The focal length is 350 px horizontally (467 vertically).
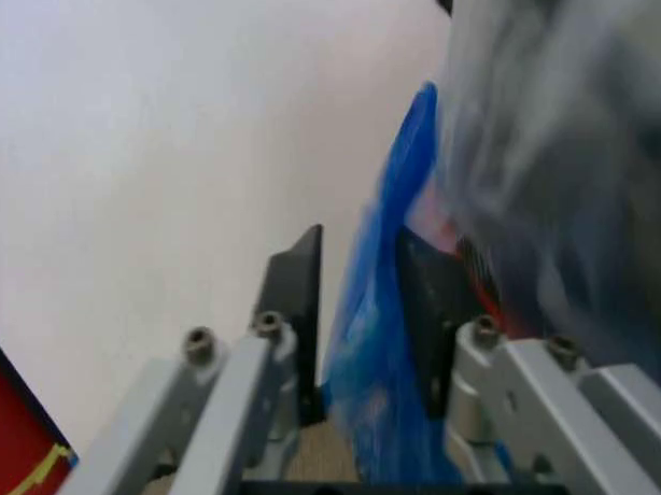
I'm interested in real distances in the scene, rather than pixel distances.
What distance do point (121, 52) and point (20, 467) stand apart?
526mm

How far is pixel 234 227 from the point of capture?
453 millimetres

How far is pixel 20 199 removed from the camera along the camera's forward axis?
1.428 feet

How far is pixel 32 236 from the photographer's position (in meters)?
0.452

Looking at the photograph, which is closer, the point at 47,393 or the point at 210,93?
the point at 210,93

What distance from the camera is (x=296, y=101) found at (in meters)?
0.407

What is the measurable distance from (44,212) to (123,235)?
9.6 centimetres

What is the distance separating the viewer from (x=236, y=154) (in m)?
0.424

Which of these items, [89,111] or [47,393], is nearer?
[89,111]

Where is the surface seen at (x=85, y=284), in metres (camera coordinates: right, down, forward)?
(-0.335, 0.038, 0.475)

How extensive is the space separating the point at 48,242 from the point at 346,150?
39.8cm

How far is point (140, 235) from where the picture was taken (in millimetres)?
454

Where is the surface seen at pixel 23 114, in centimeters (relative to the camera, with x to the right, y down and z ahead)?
(-35.7, -11.6, 40.4)

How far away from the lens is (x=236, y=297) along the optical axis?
486mm

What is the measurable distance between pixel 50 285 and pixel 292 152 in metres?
0.364

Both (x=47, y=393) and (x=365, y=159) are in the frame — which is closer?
(x=365, y=159)

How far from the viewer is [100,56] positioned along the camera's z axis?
387 mm

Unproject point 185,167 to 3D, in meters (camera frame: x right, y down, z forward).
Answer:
(-0.177, -0.074, 0.428)

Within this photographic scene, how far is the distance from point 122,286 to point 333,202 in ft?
0.993

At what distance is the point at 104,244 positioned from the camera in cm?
45.7

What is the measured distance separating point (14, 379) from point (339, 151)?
0.572 metres
